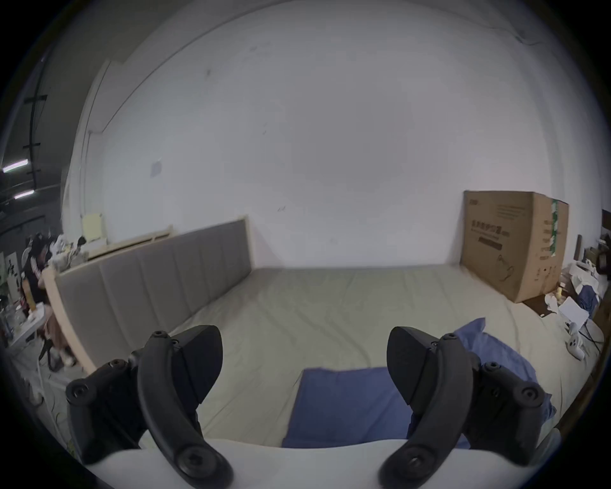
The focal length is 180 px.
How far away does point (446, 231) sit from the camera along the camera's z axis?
38.01 inches

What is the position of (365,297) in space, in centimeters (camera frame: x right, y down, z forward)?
(26.4, 23.1, 75.8)

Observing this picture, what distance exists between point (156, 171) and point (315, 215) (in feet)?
5.59

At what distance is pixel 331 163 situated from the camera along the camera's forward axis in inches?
40.89

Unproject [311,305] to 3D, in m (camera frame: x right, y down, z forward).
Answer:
(0.025, 0.256, 0.742)

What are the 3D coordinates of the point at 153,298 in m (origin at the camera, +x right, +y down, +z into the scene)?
(-0.555, 0.195, 0.489)

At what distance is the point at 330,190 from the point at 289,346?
0.89 meters

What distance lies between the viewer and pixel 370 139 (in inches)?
37.22

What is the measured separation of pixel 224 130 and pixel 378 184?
1.19 m

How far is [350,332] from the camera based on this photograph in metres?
0.54

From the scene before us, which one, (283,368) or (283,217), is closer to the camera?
(283,368)

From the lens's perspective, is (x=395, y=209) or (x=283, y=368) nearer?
(x=283, y=368)

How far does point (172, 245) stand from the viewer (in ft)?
1.99

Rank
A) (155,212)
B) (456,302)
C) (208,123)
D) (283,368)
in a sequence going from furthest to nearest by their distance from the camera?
1. (155,212)
2. (208,123)
3. (456,302)
4. (283,368)

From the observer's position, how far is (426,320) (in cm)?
52.2

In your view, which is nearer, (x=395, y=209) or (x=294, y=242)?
(x=395, y=209)

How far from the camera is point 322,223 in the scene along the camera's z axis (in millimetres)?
1139

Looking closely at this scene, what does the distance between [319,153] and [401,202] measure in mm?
592

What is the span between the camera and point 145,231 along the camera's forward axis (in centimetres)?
153.7

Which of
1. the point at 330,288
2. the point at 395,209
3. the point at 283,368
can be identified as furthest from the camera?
the point at 395,209

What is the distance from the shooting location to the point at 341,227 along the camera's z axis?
1120 mm

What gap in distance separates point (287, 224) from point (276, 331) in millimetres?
750

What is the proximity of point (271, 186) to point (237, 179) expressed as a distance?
0.28 metres
